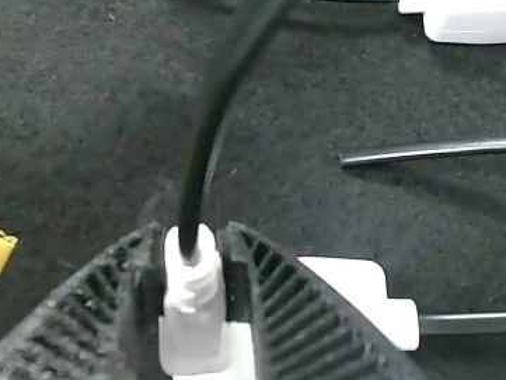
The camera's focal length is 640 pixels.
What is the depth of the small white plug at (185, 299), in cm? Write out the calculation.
Actual span ≈ 1.2 cm
Opposite edges: (164, 301), (224, 298)
Span in pixels = sqrt((224 - 164)^2 + (301 - 298)^2) = 60 px
Depth = focal length * actual span / span in pixels = 640 * 1.2 / 60 = 12.8 cm
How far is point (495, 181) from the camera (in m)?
0.17
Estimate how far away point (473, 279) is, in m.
0.16
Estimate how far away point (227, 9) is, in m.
0.20
